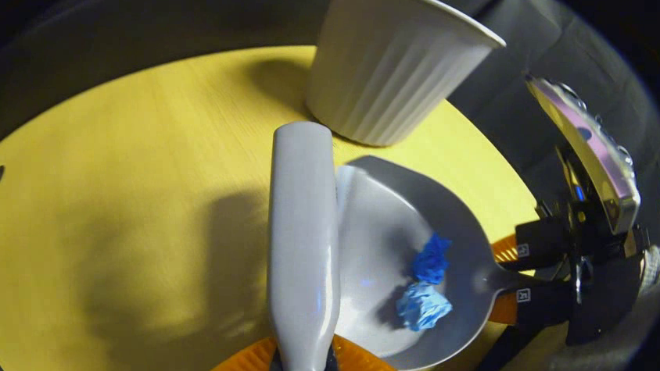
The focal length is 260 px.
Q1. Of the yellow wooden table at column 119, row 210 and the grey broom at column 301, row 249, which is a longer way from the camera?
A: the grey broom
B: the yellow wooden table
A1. B

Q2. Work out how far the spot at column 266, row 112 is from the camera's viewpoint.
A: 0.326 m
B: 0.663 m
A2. A

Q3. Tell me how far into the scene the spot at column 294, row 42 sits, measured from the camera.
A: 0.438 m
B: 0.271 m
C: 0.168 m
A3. A

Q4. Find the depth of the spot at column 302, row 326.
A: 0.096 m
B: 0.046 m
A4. A

